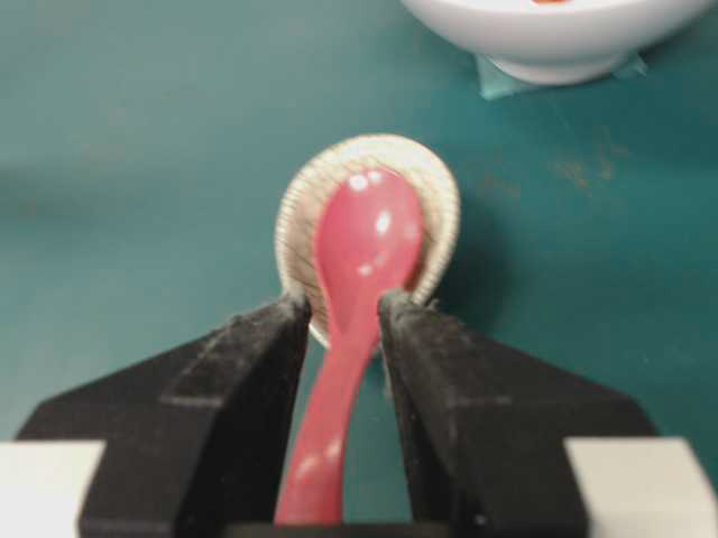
I wonder if pixel (594, 181) is further away from the camera than pixel (616, 16).
[1] Yes
[2] No
1
I wonder if pixel (321, 270) is further away from the camera than pixel (18, 138).
[1] Yes
[2] No
2
I wonder if pixel (691, 225) is further away from the camera than pixel (401, 42).
[1] Yes
[2] No
2
what is distance of pixel (165, 100) to the camera
[1] 36.7 centimetres
[2] 9.9 centimetres
[3] 19.0 centimetres
[4] 5.1 centimetres
1
